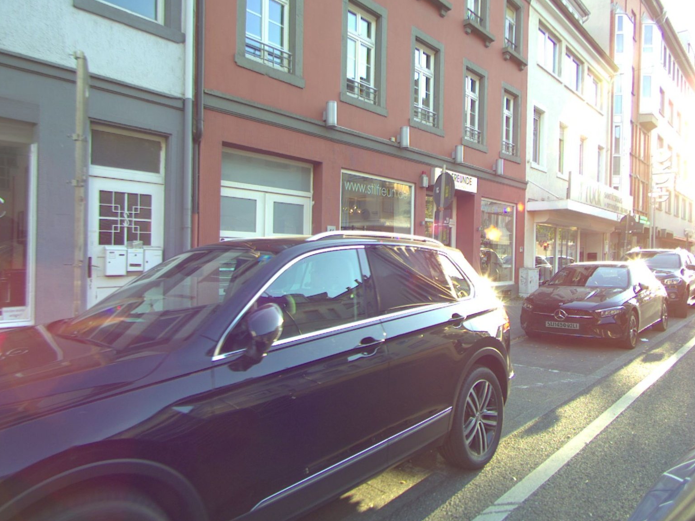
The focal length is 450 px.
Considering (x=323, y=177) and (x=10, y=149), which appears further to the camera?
(x=323, y=177)

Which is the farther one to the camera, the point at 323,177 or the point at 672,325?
the point at 672,325

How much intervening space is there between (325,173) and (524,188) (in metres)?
8.97

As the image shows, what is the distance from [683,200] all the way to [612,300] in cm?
3632

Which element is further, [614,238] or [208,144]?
[614,238]

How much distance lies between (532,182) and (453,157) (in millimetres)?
5226

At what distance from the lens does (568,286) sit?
8632 millimetres

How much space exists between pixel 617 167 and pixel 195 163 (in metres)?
22.1

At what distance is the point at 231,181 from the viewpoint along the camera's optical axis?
7.28 metres

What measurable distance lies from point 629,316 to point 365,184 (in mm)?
6006

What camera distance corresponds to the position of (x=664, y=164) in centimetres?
2807

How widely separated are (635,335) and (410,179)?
5.25 meters

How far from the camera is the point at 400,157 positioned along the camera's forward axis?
1009 centimetres

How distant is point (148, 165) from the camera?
6.14m

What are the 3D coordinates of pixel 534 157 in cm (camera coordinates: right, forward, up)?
(653, 1612, 349)

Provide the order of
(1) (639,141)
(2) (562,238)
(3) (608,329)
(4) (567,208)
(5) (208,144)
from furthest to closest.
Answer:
(1) (639,141) > (2) (562,238) > (4) (567,208) > (3) (608,329) > (5) (208,144)

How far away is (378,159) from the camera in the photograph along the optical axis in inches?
375

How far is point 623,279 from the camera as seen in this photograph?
32.0ft

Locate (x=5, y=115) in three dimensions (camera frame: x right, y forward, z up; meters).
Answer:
(-3.98, 4.92, 1.62)

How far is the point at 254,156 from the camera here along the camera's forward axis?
7.66 metres

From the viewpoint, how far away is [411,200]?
10.7 m

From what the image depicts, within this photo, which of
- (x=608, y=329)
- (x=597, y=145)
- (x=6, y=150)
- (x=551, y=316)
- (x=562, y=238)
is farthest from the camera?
(x=597, y=145)

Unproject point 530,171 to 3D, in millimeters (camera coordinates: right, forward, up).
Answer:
(6046, 15233, 2855)
